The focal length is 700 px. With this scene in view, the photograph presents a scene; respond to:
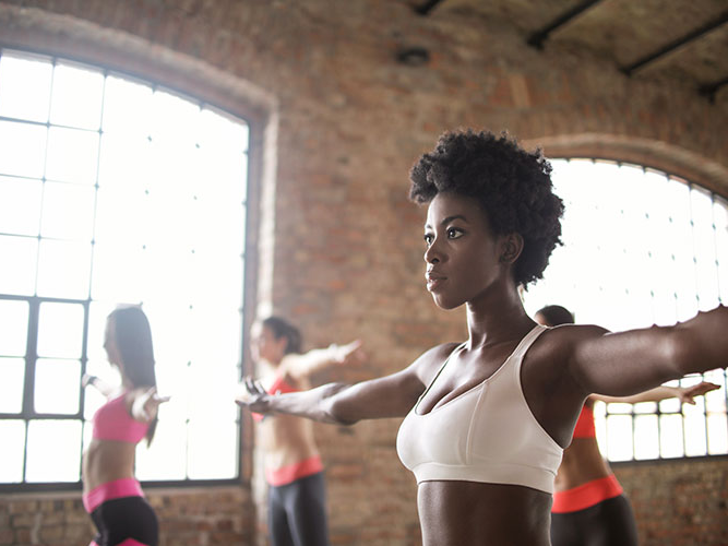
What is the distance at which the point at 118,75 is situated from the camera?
4572 mm

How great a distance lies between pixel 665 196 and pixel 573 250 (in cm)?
147

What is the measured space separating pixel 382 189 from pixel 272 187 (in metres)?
0.81

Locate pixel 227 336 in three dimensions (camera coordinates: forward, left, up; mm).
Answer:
(4727, 920, -430)

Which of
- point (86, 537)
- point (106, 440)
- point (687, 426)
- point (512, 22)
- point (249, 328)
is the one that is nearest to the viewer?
point (106, 440)

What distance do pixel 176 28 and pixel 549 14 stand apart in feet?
9.88

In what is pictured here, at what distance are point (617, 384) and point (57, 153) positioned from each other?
13.2ft

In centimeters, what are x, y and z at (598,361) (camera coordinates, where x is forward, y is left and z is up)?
(125, -42, -16)

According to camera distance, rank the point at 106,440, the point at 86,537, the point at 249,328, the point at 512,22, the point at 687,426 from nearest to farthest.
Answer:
1. the point at 106,440
2. the point at 86,537
3. the point at 249,328
4. the point at 512,22
5. the point at 687,426

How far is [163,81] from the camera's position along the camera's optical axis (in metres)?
4.68

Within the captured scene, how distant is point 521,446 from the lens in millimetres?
1327

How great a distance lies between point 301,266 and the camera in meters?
4.67

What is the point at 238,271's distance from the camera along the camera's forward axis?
4821 millimetres

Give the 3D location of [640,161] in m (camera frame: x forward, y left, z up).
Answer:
(6.87, -2.70, 1.09)

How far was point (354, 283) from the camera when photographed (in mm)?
4816

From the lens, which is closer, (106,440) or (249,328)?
(106,440)

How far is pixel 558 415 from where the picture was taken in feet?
4.46

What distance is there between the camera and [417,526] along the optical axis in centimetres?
481

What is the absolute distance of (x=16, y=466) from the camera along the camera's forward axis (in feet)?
13.0

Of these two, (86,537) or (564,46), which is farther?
(564,46)

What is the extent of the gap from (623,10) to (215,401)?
4.44 m

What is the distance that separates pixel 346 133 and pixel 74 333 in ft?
7.33

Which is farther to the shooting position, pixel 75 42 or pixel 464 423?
pixel 75 42
